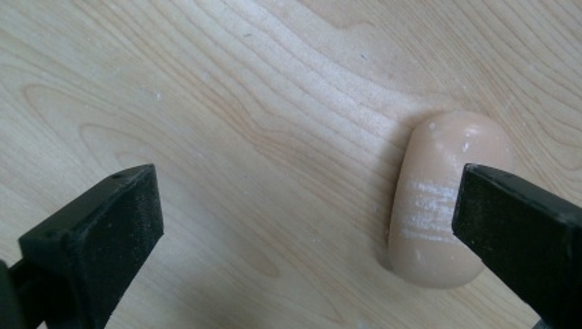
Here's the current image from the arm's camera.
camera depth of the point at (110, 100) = 0.14m
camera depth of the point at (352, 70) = 0.15m
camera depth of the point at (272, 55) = 0.15m
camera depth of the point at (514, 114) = 0.16m
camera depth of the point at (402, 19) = 0.15m
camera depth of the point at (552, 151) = 0.17m
